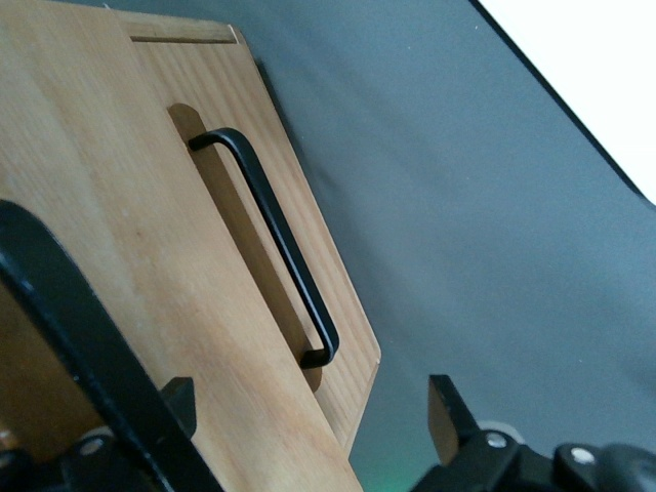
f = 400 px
estimated 3D distance, the surface at <167, 121> to the surface at <605, 455> - 20.3 centimeters
the surface at <605, 455> camera range - 8.8 centimeters
lens-to-surface at <119, 313> distance - 14.1 centimeters
the surface at <152, 404> z-depth - 9.0 centimeters
the surface at <361, 135> vs the surface at <167, 121> nearer - the surface at <167, 121>
